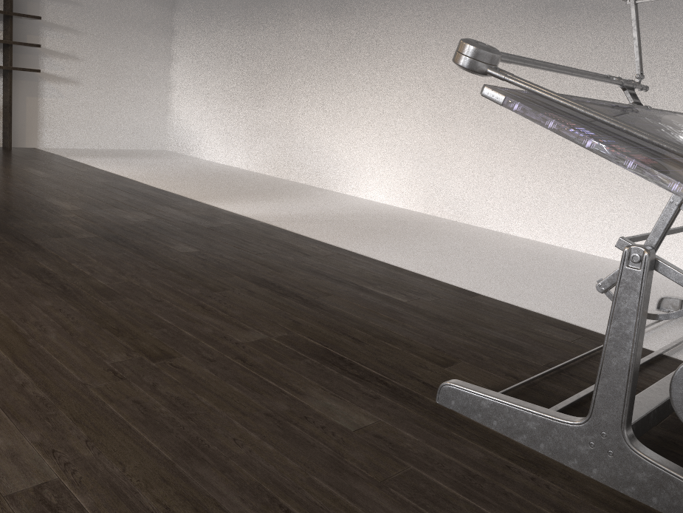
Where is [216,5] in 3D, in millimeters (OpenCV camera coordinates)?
(-1365, -2739, 7006)

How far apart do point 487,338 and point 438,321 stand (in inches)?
8.7

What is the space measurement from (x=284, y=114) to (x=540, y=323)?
4.22 meters

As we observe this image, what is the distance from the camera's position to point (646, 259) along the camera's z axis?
4.80ft

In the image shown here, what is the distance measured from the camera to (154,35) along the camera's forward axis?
7581 millimetres

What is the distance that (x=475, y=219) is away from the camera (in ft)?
16.1

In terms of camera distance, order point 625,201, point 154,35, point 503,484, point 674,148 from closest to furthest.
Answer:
point 674,148
point 503,484
point 625,201
point 154,35

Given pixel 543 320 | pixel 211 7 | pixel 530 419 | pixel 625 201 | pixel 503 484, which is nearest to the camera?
pixel 503 484

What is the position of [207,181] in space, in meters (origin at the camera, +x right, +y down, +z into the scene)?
(-1.19, -0.67, 5.81)

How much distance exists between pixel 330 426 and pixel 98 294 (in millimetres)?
1282

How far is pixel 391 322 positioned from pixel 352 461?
1.04 meters

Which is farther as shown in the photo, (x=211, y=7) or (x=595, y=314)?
(x=211, y=7)

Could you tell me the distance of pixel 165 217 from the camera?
412 cm

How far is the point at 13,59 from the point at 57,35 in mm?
520

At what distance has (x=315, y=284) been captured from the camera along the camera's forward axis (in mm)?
2991

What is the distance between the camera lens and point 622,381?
1534mm

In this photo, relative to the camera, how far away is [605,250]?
4.21 metres

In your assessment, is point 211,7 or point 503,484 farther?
point 211,7

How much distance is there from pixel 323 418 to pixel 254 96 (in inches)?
212

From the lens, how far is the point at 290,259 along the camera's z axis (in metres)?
3.41

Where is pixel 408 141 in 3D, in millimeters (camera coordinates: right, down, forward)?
(549, -938, 5284)

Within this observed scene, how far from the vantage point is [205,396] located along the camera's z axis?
1845 mm
